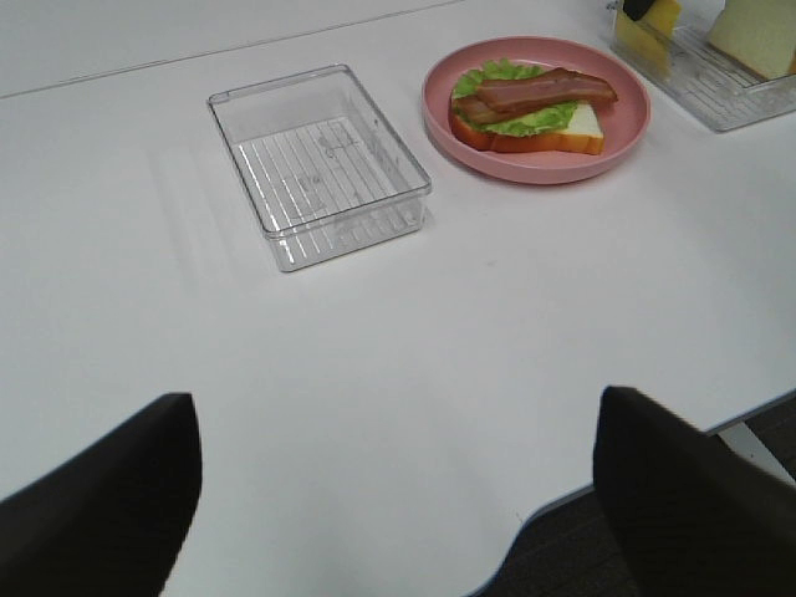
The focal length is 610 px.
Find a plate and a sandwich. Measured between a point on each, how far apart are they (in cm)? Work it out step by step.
Plate: pixel (626, 118), depth ≈ 57.2 cm
Sandwich: pixel (510, 108), depth ≈ 55.4 cm
Gap in the image plane ≈ 11.0 cm
Depth gap = 57.2 − 55.4 = 1.8 cm
Straight-line distance = √(gap in the image plane² + depth gap²) = √(11.0² + 1.8²) = 11.1 cm
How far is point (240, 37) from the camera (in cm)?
70.2
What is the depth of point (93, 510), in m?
0.081
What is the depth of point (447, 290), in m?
0.460
